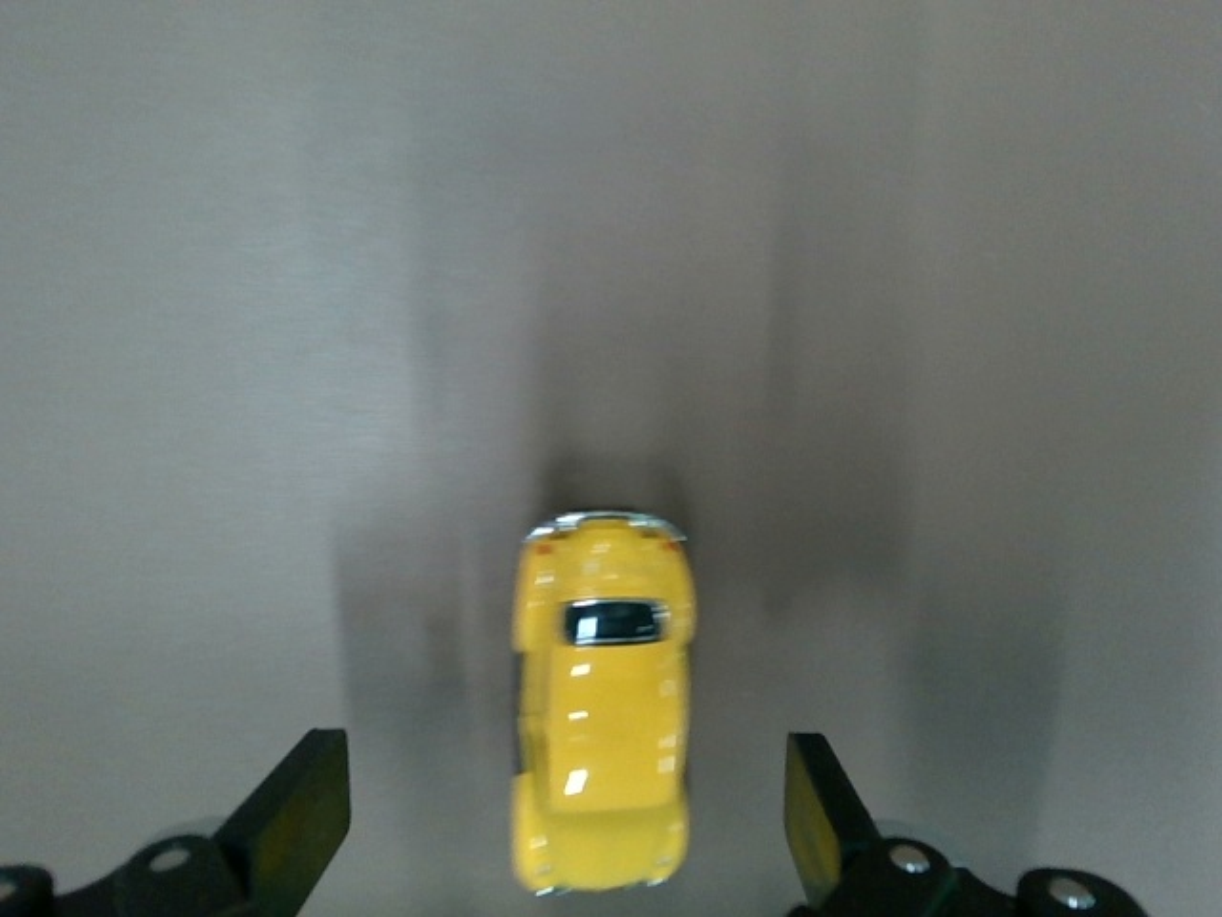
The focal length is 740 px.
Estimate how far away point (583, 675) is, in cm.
14.5
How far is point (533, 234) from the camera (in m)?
0.159
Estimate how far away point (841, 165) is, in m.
0.164
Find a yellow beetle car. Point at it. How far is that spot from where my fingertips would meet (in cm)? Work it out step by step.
Where the fingertips would meet: at (570, 746), depth ≈ 16.4 cm
Yellow beetle car: at (604, 606), depth ≈ 14.5 cm
Ahead = object depth - fingertip depth = 14.5 - 16.4 = -1.9 cm
Right of the fingertips ≈ 0.8 cm
Down from the fingertips ≈ -3.5 cm
Straight-line distance = sqrt(ahead^2 + right^2 + down^2) = sqrt((-1.9)^2 + 0.8^2 + (-3.5)^2) = 4.1 cm
